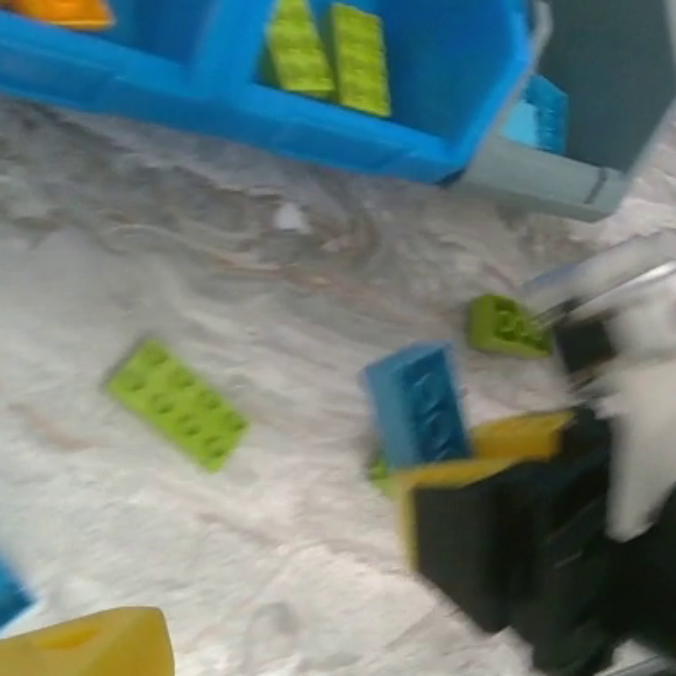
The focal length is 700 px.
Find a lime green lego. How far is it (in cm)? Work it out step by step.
Pixel: (154, 386)
Opposite edges: (126, 360), (233, 449)
Size in pixels = √((233 - 126)² + (449 - 360)²) = 139 px
Physical size ≈ 6.4 cm
Distance = focal length · physical size / size in pixels = 700 · 6.4 / 139 = 32.2 cm
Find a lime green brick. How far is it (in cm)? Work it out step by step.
Pixel: (500, 327)
Opposite edges: (505, 354), (514, 301)
Size in pixels = √((514 - 505)² + (354 - 301)²) = 54 px
Physical size ≈ 3.7 cm
Distance = focal length · physical size / size in pixels = 700 · 3.7 / 54 = 48.0 cm
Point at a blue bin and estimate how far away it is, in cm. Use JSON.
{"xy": [179, 61], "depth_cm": 30.1}
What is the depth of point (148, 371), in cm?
31.6
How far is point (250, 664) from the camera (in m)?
0.33
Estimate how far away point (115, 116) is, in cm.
33.3
